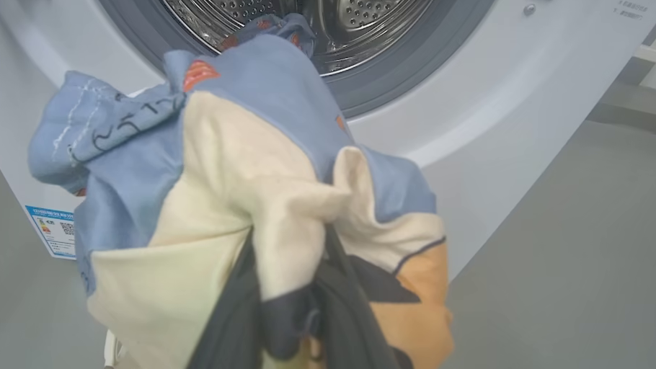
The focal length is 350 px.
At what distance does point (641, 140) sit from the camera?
3.635ft

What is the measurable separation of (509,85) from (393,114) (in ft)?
0.328

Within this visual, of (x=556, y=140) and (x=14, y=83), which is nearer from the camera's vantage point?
(x=14, y=83)

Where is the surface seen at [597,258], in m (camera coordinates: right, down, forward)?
(0.509, 0.139, 0.707)

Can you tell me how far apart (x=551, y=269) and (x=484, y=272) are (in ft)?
0.453

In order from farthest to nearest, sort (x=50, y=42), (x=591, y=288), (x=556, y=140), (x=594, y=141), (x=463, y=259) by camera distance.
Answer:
1. (x=594, y=141)
2. (x=591, y=288)
3. (x=463, y=259)
4. (x=556, y=140)
5. (x=50, y=42)

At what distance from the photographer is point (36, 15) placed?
0.243 m

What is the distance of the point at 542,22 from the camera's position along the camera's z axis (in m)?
0.275

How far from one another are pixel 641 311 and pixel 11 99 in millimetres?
932

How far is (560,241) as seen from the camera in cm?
72.0

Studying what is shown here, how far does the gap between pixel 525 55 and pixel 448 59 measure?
6.1cm

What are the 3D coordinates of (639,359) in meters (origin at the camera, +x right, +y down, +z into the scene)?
(0.472, 0.266, 0.568)

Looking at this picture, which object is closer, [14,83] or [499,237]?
[14,83]

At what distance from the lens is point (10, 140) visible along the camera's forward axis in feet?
1.047

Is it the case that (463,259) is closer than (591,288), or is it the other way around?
(463,259)

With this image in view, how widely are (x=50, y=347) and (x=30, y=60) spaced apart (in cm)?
35.9

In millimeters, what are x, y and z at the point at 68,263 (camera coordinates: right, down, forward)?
(-380, 117, 496)

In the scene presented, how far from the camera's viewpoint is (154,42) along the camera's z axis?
0.277 meters

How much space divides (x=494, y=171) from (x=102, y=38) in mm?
381

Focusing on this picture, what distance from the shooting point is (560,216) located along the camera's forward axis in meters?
0.775

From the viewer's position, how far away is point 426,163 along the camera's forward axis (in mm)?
362

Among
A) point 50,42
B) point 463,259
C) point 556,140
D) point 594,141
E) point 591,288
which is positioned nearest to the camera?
point 50,42

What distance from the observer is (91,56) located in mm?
272
